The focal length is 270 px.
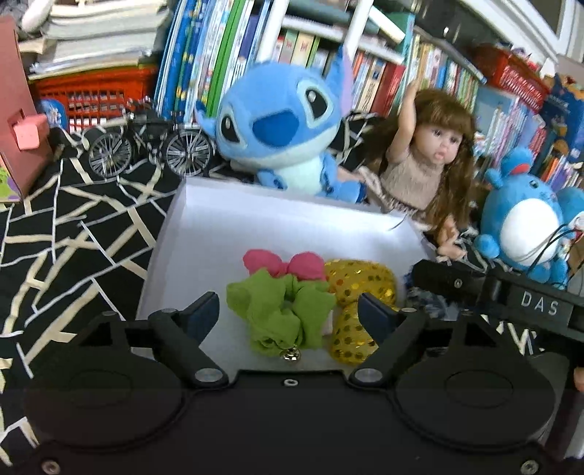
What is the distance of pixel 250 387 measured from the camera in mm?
55

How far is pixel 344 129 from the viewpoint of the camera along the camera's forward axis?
40.1 centimetres

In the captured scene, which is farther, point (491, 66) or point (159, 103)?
point (491, 66)

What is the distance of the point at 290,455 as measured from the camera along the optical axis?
36mm

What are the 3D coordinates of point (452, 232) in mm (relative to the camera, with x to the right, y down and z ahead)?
(249, 3, 366)

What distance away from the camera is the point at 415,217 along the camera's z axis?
39.3cm

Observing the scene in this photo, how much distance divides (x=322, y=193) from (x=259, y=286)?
0.614 feet

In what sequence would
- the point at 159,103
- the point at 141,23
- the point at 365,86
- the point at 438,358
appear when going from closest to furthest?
the point at 438,358, the point at 141,23, the point at 159,103, the point at 365,86

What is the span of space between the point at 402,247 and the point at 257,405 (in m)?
0.331

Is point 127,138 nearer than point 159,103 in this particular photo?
Yes

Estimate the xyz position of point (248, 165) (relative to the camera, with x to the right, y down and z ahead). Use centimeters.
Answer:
(-4.9, -7.7, 31.4)

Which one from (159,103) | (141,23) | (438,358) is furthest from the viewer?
(159,103)

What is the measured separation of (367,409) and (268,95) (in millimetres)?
270

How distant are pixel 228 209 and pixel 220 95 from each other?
17.9 cm

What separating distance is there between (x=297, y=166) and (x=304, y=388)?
0.281m

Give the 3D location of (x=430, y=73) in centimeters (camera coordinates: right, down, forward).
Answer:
(26.4, -29.6, 40.2)

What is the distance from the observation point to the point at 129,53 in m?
0.239

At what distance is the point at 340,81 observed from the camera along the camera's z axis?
0.306 metres

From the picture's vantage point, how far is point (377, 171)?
408 mm

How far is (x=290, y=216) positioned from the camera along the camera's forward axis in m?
0.321

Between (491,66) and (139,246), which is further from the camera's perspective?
(491,66)

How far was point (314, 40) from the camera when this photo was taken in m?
0.334

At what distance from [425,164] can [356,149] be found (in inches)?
4.64
